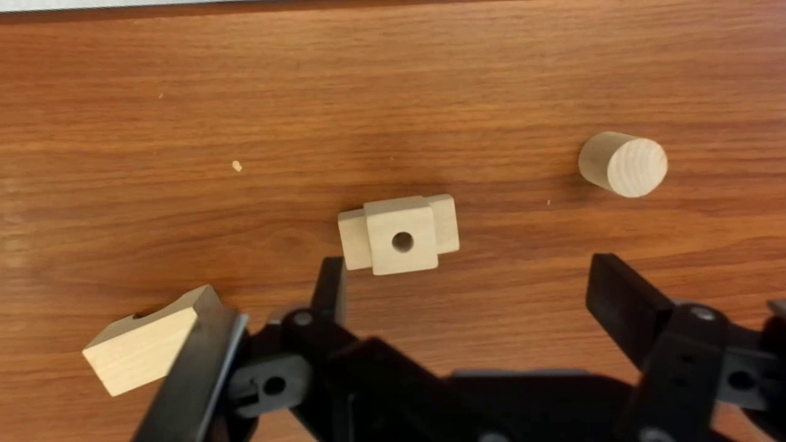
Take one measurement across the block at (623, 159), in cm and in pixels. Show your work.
Real span ≈ 2.8 cm
Endpoints: (616, 193), (629, 135)
Span in the image = sqrt((629 - 616)^2 + (193 - 135)^2) = 59 px
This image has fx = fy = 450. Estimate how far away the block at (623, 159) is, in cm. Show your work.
Depth = focal length * real span / span in the image = 450 * 2.8 / 59 = 21.4 cm
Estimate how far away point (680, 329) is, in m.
0.109
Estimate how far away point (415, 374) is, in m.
0.087
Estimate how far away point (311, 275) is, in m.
0.255
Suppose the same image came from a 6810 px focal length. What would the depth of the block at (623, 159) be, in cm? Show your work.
Depth = focal length * real span / span in the image = 6810 * 2.8 / 59 = 323.2 cm
